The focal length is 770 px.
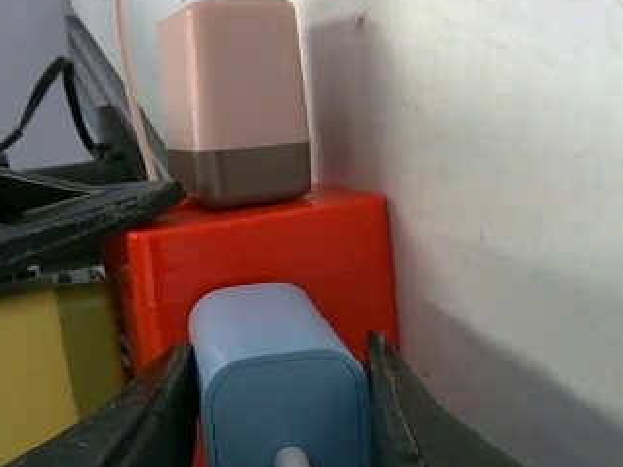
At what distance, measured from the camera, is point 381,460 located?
0.355 feet

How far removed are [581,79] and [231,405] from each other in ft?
0.237

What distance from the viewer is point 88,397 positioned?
17.4 cm

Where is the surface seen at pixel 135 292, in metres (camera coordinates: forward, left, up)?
(0.156, 0.036, -0.012)

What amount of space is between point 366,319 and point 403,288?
1.1 centimetres

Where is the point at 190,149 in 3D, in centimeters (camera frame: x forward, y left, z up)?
(17.1, 2.7, 1.9)

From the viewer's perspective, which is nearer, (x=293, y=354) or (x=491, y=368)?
(x=293, y=354)

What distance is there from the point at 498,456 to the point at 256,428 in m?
0.046

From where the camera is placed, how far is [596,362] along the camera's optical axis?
0.385ft

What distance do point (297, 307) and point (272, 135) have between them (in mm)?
44

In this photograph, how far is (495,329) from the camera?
0.466 feet

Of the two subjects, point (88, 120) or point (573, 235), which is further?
point (88, 120)

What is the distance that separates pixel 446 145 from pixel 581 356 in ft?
0.159

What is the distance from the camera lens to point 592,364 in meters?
0.118

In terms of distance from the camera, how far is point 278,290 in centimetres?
15.3

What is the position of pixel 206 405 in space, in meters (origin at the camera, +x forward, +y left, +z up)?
(0.122, 0.017, -0.028)

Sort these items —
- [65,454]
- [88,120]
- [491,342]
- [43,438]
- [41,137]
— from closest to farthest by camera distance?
[65,454] → [491,342] → [43,438] → [88,120] → [41,137]

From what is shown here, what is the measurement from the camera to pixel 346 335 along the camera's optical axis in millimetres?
173

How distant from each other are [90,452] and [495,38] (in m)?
0.090

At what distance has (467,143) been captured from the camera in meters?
0.141

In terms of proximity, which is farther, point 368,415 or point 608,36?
point 368,415

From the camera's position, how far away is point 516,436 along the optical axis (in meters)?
0.141

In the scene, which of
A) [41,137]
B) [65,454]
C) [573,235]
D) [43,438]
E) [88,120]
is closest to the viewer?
[65,454]
